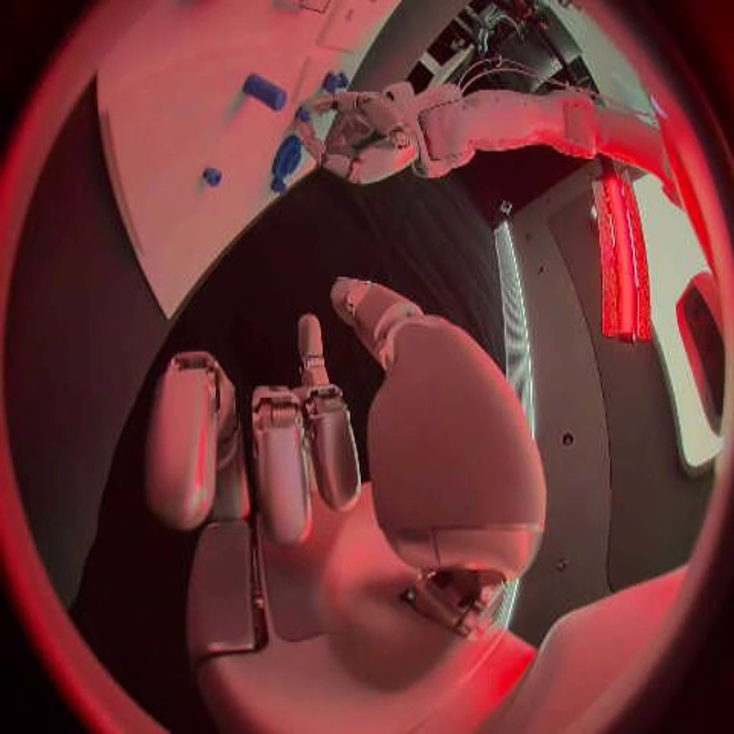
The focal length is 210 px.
1. If I'm looking through this camera, how far away is the spot at pixel (x=277, y=167) in centimeters?
24.4
2. Would the spot at pixel (x=193, y=217) be more than 7 cm from the camera in this shot? Write 1 for yes and 0 for no.
1
3. Estimate the distance from the camera to the spot at pixel (x=198, y=234). I need it in centimeters.
17.5
4. Can you measure the spot at pixel (x=198, y=234) to the spot at pixel (x=193, y=217) in centimeters?
2.9
